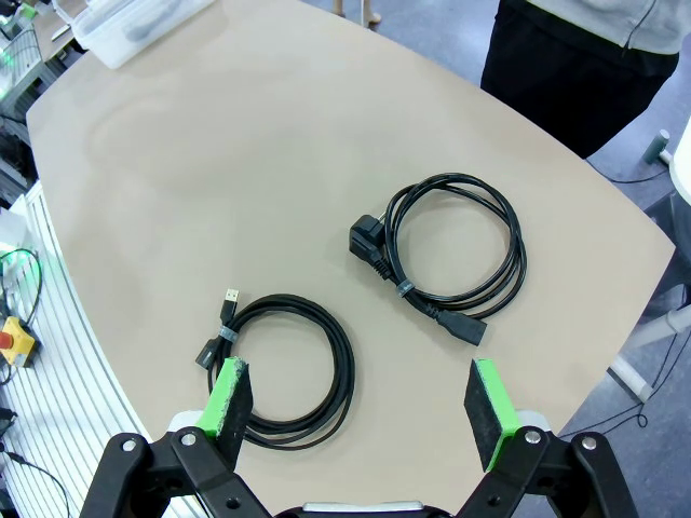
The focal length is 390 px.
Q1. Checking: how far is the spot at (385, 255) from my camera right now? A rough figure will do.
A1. Approx. 0.39 m

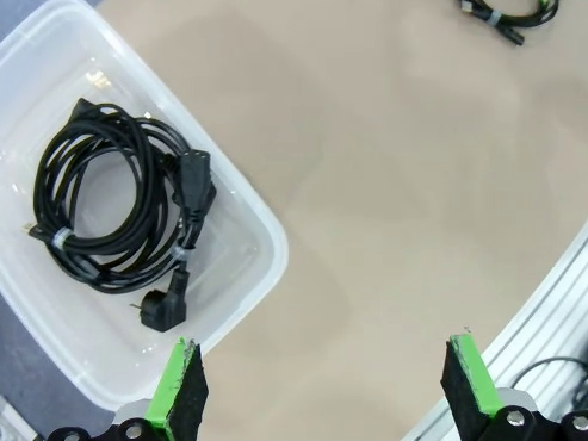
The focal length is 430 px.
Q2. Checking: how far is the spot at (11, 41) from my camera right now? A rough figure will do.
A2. Approx. 0.31 m

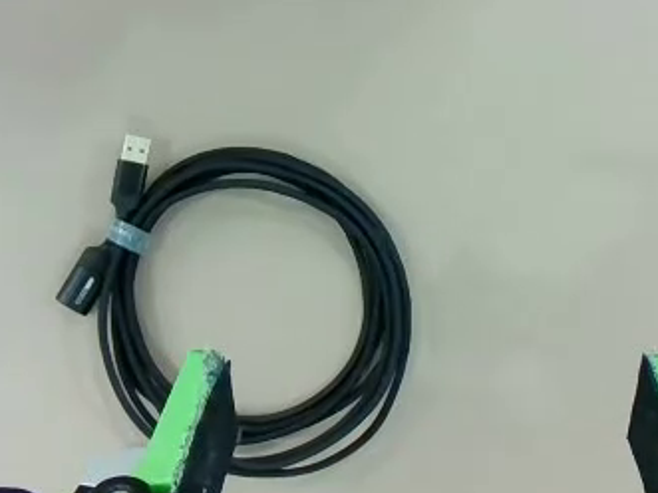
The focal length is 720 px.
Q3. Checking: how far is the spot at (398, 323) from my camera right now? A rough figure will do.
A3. Approx. 0.35 m

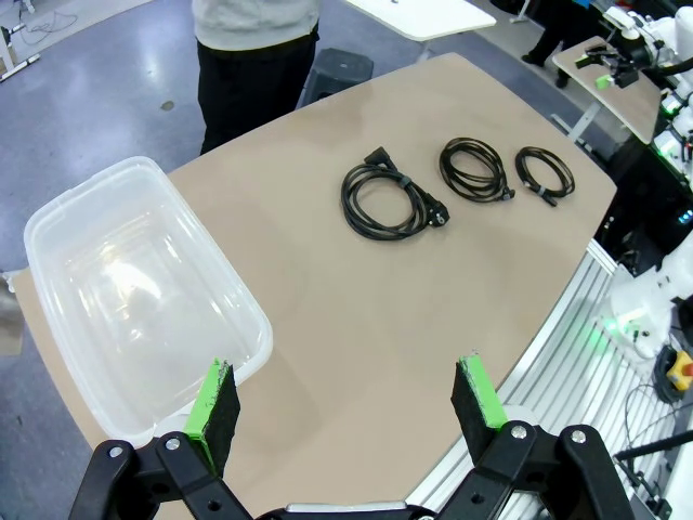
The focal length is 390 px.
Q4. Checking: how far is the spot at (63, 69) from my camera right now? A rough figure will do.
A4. Approx. 1.91 m

